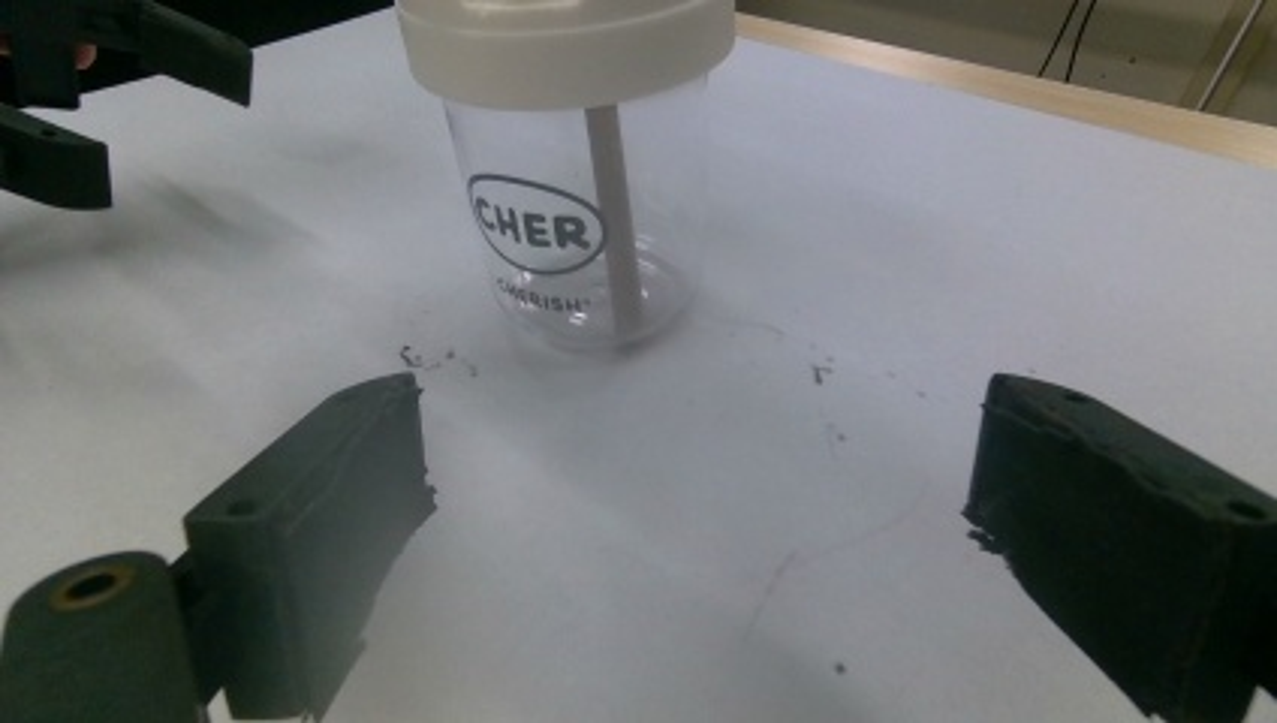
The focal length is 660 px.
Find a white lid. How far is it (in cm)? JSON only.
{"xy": [504, 52], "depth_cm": 13.8}
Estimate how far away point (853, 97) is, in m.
0.341
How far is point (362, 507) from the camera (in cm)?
7.6
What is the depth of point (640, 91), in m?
0.146
